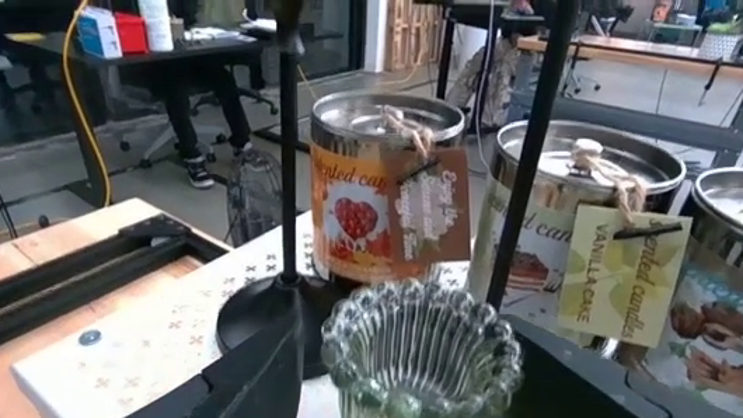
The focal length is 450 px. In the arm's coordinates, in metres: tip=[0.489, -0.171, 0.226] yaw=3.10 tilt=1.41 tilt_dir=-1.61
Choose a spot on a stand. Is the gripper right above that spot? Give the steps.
Stand: at (290, 299)
Going straight down, the gripper lands at: (407, 330)
Gap right in the picture ≈ -0.044 m
Gap up in the picture ≈ 0.082 m
Picture right, in the arm's axes = (cos(yaw), sin(yaw)) = (cos(3.10), sin(3.10)) = (-0.999, 0.042)
Picture up, in the arm's axes = (-sin(yaw), cos(yaw)) = (-0.042, -0.999)
Move = gap right · picture right + gap up · picture up = -0.044 · (-0.999, 0.042) + 0.082 · (-0.042, -0.999) = (0.041, -0.084) m
Target = tip + move = (0.489, -0.171) + (0.041, -0.084) = (0.530, -0.255) m
Length of the move = √(0.041² + (-0.084)²) = 0.093 m
Lined up (within 0.02 m)? 0.093 ≥ 0.02, so no
